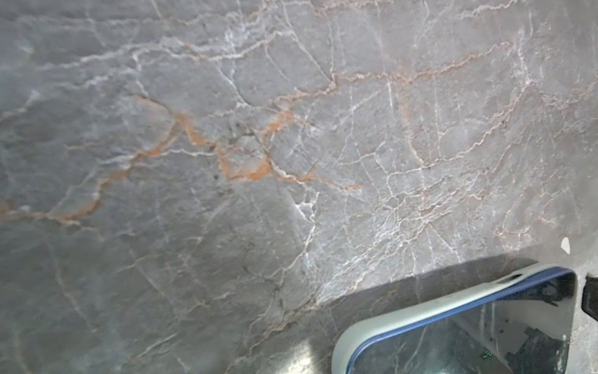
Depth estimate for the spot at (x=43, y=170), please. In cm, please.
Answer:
~9.5 cm
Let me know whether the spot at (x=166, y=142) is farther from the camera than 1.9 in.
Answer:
yep
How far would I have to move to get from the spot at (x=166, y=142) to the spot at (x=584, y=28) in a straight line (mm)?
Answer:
~244 mm
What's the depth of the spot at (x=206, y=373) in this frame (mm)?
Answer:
~104 mm
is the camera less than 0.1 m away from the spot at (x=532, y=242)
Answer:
nope
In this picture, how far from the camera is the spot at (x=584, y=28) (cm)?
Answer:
~18.1 cm
